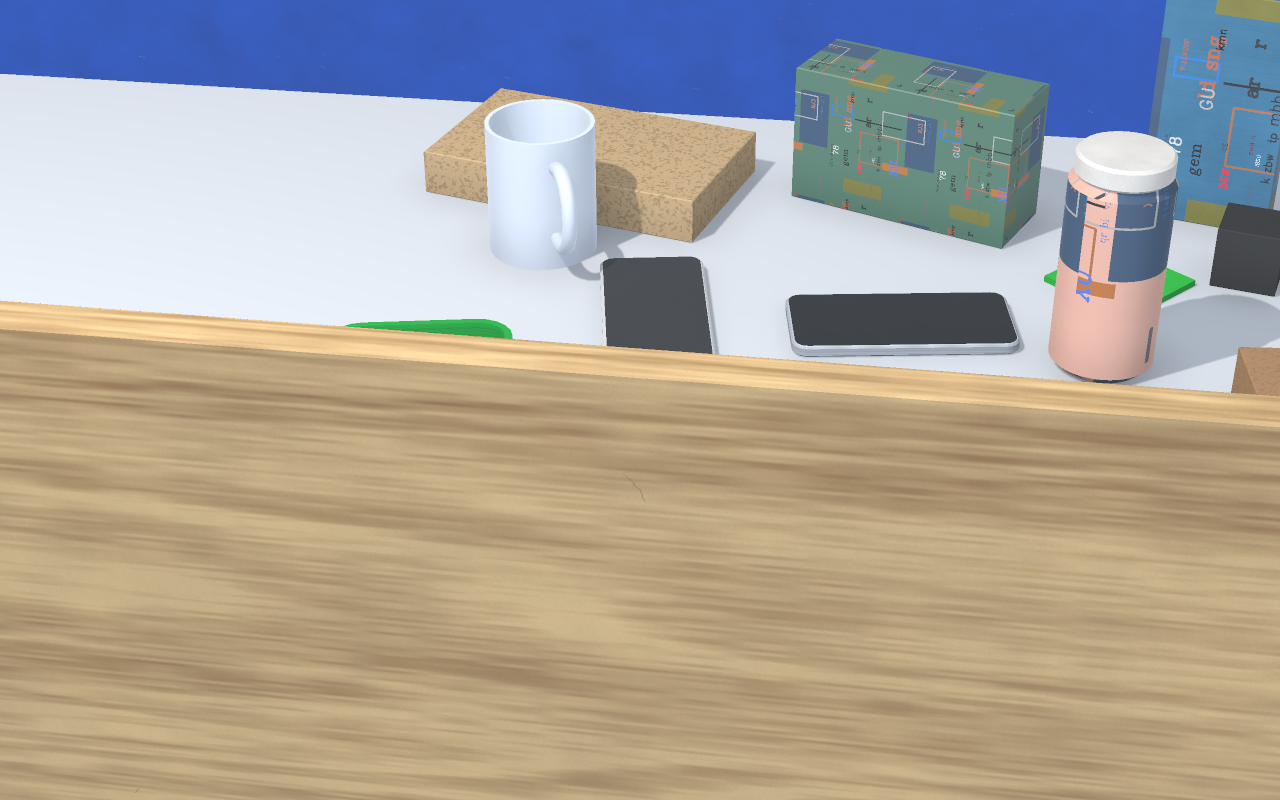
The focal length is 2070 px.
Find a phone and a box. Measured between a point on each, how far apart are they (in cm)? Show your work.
Phone: pixel (900, 324), depth: about 135.9 cm
Box: pixel (919, 141), depth: about 145.9 cm
Difference in the image plane: about 13.5 cm
Depth difference = 145.9 - 135.9 = 10.0 cm
Straight-line distance = sqrt(difference in the image plane^2 + depth difference^2) = sqrt(13.5^2 + 10.0^2) = 16.8 cm
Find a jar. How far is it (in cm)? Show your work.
Location: (1113, 256)
Edge pixels: (1060, 249), (1166, 264)
Apparent size = sqrt((1166 - 1060)^2 + (264 - 249)^2) = 107 px
Physical size: about 6.4 cm
Distance from the camera = focal length * physical size / apparent size = 2070 * 6.4 / 107 = 123.8 cm
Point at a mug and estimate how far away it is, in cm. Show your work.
Location: (541, 183)
Edge pixels: (538, 99), (543, 269)
Apparent size = sqrt((543 - 538)^2 + (269 - 99)^2) = 170 px
Physical size: about 12.2 cm
Distance from the camera = focal length * physical size / apparent size = 2070 * 12.2 / 170 = 148.6 cm
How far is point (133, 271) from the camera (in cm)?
144.4
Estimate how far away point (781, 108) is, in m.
1.816
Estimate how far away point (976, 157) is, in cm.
144.1
